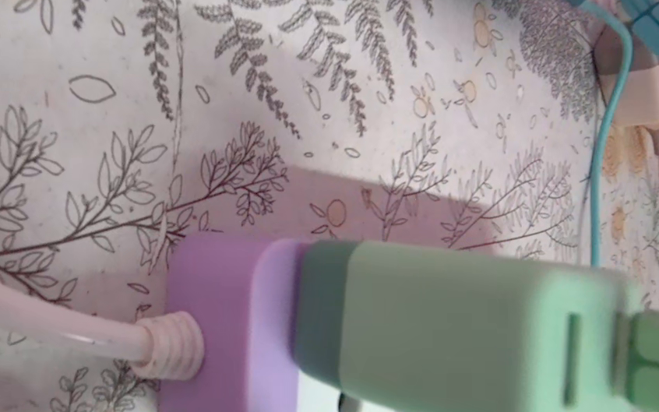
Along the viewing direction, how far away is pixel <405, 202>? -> 193 mm
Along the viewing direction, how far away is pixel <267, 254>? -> 103 mm
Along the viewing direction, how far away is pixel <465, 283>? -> 84 mm
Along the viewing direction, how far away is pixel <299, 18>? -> 154 mm
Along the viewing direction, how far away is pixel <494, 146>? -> 238 mm
